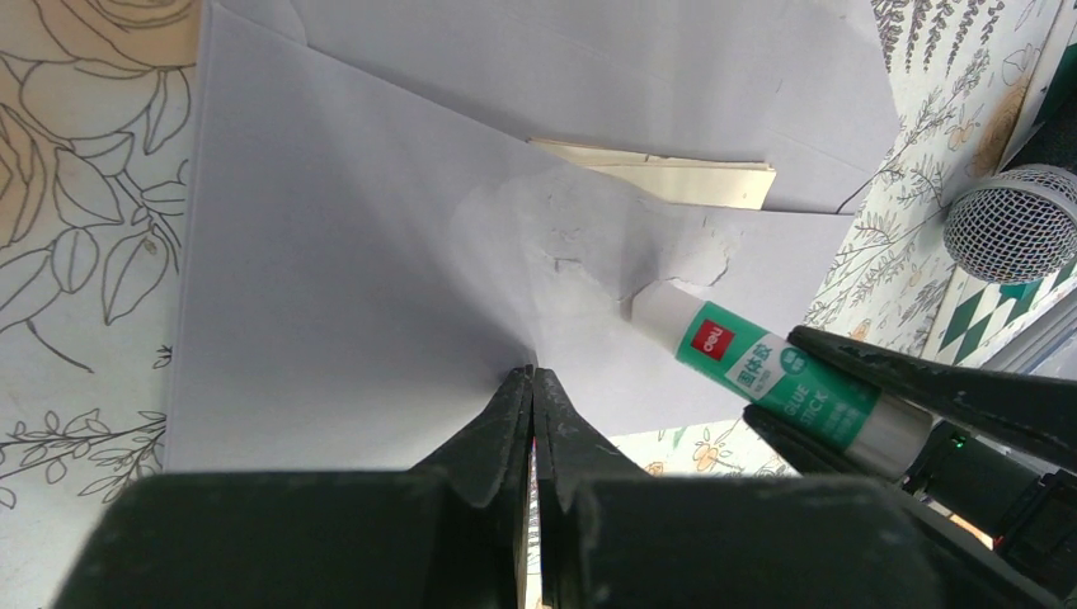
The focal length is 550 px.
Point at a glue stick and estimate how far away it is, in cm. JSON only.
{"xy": [840, 409], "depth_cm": 12.9}
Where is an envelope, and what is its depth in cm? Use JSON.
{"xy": [417, 259], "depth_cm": 11.7}
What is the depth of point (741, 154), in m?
0.161
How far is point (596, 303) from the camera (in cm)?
15.5
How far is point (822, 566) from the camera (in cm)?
3.0
